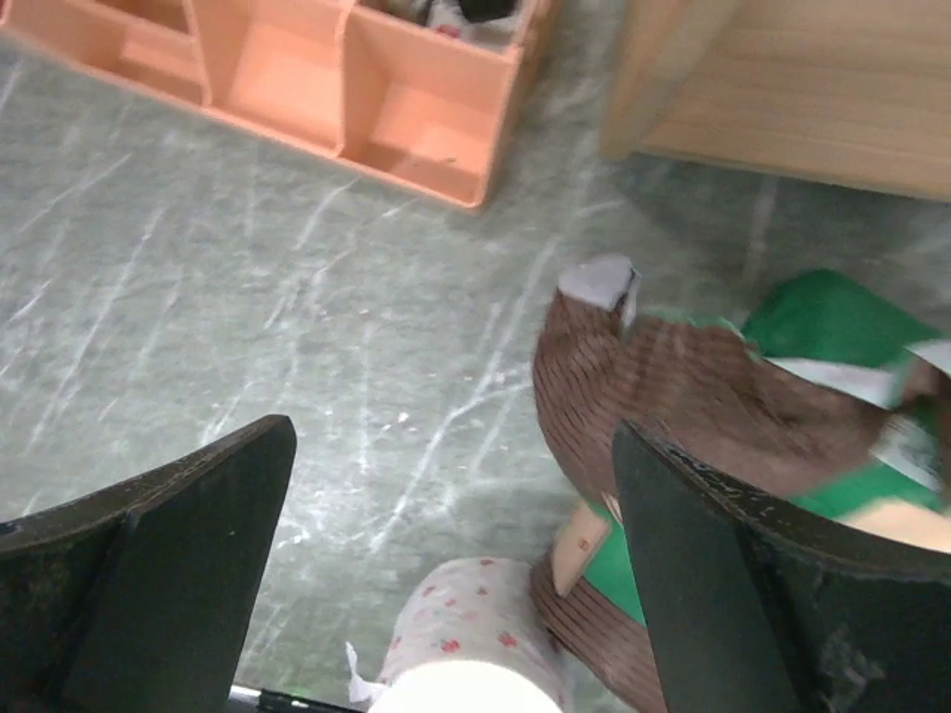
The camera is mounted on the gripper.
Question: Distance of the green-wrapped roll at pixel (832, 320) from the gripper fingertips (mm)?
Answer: ~194 millimeters

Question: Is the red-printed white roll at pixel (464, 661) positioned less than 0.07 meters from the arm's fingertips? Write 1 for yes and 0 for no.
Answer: 0

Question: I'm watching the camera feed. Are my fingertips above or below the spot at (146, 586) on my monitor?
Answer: above

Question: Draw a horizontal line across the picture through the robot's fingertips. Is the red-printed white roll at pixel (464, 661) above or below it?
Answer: below

